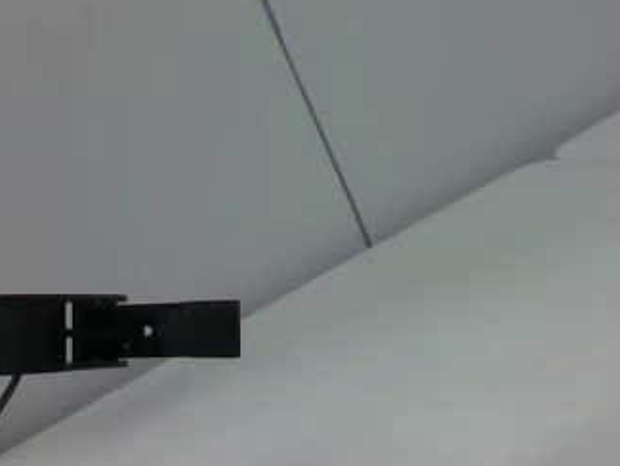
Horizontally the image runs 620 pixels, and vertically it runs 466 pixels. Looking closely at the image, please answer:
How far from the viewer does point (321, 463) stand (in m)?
0.603

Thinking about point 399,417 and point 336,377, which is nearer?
point 399,417

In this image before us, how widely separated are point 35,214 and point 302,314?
215 millimetres

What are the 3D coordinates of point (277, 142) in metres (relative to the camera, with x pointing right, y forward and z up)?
(-0.026, 0.926, 0.073)

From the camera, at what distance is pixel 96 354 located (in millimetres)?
423

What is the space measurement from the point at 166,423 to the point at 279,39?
1.066 feet

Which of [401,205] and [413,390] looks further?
[401,205]

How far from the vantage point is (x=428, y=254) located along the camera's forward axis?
85.3 cm

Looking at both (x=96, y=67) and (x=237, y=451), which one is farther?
(x=96, y=67)

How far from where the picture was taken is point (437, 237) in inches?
34.67

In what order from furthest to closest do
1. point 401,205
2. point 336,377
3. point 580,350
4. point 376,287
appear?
point 401,205
point 376,287
point 336,377
point 580,350

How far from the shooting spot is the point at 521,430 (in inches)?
21.41

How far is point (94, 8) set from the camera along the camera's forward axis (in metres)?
0.863

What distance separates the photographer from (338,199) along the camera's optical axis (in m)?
0.949

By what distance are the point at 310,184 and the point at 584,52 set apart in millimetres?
271

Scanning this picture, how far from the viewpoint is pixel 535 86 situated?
987mm

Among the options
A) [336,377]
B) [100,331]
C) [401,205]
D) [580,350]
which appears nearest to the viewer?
[100,331]

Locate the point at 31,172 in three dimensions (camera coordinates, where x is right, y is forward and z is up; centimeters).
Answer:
(-20.8, 86.6, 4.5)

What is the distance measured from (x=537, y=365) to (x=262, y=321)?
1.052 feet

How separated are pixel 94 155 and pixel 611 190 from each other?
0.383 meters

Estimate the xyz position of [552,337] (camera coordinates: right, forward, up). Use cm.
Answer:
(13.1, 62.6, -5.6)

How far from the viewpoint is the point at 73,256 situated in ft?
2.904

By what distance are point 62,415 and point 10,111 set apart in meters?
0.232
